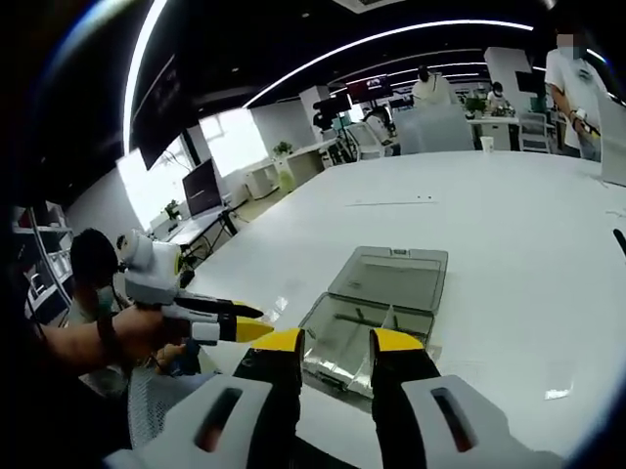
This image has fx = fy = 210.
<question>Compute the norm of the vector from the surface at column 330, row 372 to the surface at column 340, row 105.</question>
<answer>Best guess: 428.2cm.</answer>
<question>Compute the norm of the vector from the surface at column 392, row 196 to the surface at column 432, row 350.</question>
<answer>Best guess: 52.0cm.</answer>
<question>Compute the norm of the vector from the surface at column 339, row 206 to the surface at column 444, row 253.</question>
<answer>Best guess: 44.2cm.</answer>
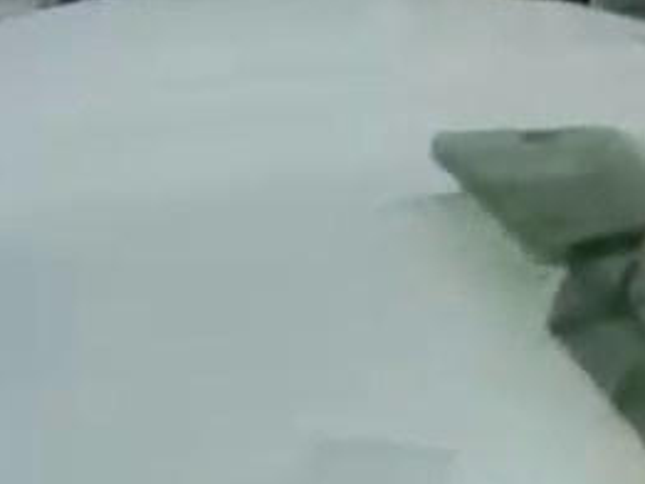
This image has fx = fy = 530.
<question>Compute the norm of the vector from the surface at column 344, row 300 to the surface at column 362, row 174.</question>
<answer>Best guess: 12.1cm.</answer>
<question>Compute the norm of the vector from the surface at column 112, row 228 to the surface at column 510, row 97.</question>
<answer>Best guess: 38.4cm.</answer>
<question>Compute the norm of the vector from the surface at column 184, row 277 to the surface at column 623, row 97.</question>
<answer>Best guess: 54.7cm.</answer>
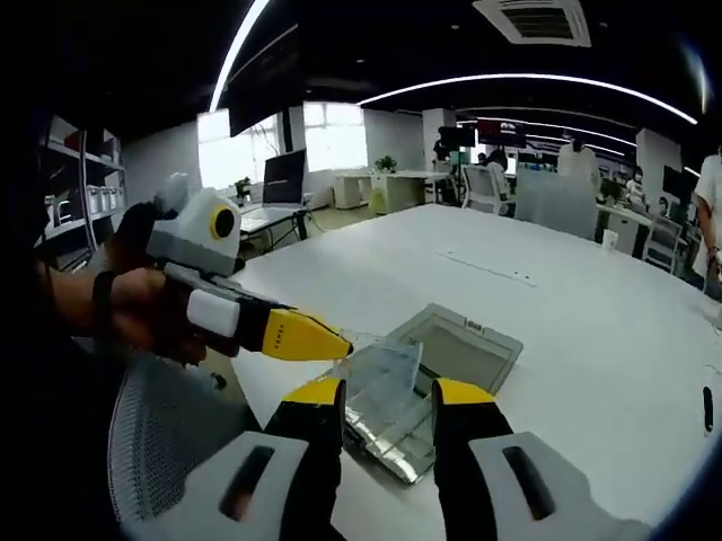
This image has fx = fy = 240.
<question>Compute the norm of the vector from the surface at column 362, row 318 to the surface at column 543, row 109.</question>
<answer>Best guess: 636.7cm.</answer>
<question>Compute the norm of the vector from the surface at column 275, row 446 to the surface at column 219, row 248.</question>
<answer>Best guess: 15.4cm.</answer>
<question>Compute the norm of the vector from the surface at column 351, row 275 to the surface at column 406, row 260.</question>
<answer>Best guess: 15.8cm.</answer>
